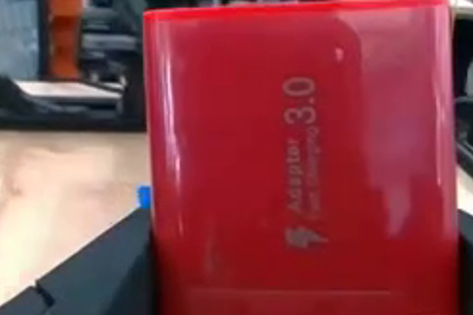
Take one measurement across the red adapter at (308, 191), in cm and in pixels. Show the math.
True size ≈ 4.3 cm
Opposite edges: (154, 197), (454, 186)
Size in pixels = sqrt((454 - 154)^2 + (197 - 186)^2) = 300 px
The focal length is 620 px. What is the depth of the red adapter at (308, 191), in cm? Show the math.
Depth = focal length * true size / size in pixels = 620 * 4.3 / 300 = 8.9 cm
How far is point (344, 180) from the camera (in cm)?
8.7
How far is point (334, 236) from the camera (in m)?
0.087
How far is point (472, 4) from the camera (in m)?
2.431
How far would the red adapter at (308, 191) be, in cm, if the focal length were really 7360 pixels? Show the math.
Depth = focal length * true size / size in pixels = 7360 * 4.3 / 300 = 105.5 cm
